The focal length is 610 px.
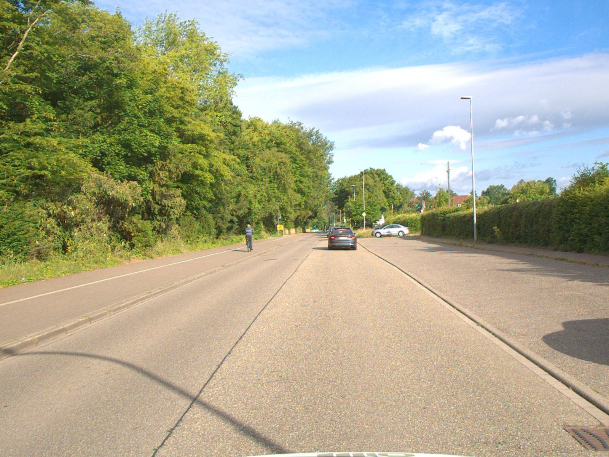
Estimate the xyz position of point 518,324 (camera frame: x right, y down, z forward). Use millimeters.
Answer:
(3289, 1399, 9289)

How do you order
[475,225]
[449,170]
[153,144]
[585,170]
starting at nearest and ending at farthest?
1. [585,170]
2. [153,144]
3. [475,225]
4. [449,170]

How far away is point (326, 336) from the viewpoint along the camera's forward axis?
8494 mm

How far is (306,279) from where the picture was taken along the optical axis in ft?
57.6

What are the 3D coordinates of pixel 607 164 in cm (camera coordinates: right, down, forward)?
(1096, -221, 2176)

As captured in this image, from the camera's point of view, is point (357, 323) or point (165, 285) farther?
point (165, 285)

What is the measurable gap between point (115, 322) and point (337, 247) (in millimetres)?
28255

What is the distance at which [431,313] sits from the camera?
10768 mm

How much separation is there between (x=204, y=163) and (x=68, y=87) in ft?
42.9

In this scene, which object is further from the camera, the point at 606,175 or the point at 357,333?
the point at 606,175

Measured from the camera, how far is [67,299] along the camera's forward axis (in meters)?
13.8

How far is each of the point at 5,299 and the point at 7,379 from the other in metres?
7.44

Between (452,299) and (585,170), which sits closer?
(452,299)

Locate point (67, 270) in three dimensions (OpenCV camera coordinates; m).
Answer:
(-7.89, 1.32, 20.93)

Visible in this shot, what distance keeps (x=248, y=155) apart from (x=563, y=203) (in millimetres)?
44794

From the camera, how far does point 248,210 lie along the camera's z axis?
207 feet

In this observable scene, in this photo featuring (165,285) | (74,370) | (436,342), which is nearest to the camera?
(74,370)

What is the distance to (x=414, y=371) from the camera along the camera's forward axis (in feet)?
21.0

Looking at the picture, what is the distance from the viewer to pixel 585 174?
24.0 meters

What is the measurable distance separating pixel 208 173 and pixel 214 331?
110ft

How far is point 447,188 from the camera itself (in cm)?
7204

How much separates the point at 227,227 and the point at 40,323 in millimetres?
45527

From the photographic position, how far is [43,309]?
40.2 feet
